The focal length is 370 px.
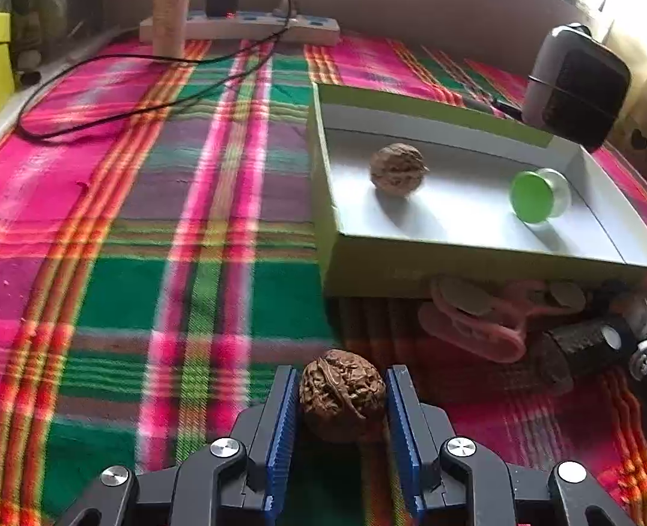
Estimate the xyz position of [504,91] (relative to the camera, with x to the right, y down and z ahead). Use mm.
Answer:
(253, -248, 441)

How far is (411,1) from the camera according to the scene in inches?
19.53

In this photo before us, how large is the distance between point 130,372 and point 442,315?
0.127m

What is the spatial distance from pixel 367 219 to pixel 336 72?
0.726 feet

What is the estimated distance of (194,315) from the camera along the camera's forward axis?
0.139 m

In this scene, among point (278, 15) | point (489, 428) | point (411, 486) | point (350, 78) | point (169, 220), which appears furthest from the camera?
point (278, 15)

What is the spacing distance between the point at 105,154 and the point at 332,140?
0.492 ft

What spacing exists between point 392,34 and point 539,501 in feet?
2.141

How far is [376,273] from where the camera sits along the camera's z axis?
144 millimetres

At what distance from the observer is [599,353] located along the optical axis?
0.426 ft

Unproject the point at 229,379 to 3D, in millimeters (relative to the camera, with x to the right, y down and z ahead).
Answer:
(-34, 41, 125)

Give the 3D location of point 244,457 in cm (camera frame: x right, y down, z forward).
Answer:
(-1.8, 4.3, 7.4)

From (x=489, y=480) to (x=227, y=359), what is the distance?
0.322ft

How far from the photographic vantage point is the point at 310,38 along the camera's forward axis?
39.5cm

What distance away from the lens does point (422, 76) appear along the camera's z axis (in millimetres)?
392

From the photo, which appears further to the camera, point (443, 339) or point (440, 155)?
point (440, 155)

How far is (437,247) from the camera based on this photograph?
134 millimetres

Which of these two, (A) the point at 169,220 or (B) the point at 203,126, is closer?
(A) the point at 169,220

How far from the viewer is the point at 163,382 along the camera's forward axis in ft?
0.391

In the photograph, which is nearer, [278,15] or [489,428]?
[489,428]

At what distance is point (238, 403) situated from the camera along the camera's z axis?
0.119 meters

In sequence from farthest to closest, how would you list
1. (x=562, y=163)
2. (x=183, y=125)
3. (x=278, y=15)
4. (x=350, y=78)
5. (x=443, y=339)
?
(x=278, y=15) → (x=350, y=78) → (x=562, y=163) → (x=183, y=125) → (x=443, y=339)

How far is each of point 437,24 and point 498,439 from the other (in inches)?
25.29
